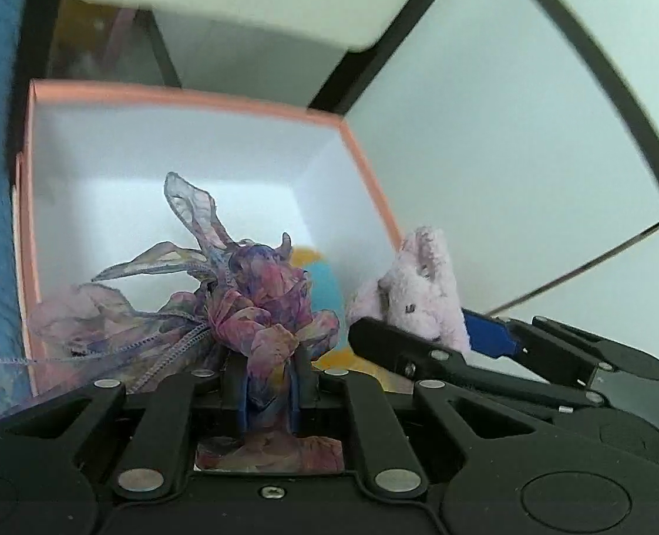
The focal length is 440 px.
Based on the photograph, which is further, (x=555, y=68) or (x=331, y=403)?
(x=555, y=68)

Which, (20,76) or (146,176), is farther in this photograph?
(146,176)

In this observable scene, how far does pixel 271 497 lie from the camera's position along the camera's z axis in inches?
2.40

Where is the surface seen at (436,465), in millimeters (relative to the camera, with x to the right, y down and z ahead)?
(21, 38, 77)

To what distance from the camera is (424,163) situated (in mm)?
507

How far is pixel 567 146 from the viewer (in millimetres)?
383

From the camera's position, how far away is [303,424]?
98 mm

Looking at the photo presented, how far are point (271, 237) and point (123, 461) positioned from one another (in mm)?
408

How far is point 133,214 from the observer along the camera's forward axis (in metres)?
0.387

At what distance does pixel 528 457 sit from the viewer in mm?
67

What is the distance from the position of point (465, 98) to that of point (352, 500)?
0.472 metres

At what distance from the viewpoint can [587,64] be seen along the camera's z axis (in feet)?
1.142

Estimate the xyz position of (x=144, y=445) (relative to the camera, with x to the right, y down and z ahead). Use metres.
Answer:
(-0.031, 0.031, 0.067)

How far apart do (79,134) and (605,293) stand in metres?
0.514

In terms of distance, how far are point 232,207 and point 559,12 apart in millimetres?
411

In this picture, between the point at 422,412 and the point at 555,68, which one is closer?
the point at 422,412

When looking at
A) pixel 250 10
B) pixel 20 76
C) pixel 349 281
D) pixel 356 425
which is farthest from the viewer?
pixel 349 281

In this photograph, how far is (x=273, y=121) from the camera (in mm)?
426

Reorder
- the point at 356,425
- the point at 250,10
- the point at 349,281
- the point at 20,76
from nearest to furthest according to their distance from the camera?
the point at 356,425, the point at 20,76, the point at 250,10, the point at 349,281

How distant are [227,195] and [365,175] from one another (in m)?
0.150

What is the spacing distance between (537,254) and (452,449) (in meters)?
0.409

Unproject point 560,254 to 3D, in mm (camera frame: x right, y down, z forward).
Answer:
(239, -12, 411)

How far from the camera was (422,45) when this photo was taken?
1.569ft
